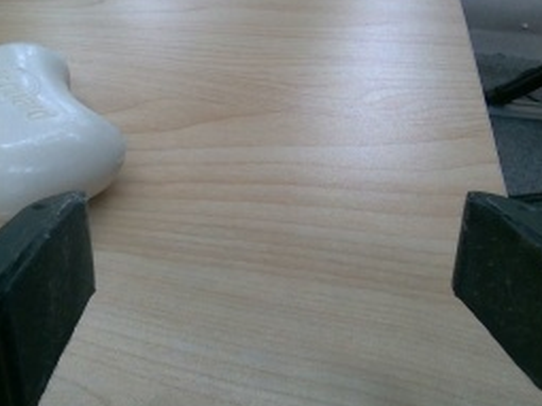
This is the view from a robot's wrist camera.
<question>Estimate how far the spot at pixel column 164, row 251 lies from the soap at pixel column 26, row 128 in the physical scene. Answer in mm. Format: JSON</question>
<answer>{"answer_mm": 59}</answer>
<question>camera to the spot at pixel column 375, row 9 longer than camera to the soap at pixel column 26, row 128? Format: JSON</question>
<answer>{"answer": true}</answer>
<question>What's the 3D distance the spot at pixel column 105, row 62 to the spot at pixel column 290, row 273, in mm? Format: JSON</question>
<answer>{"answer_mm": 154}</answer>
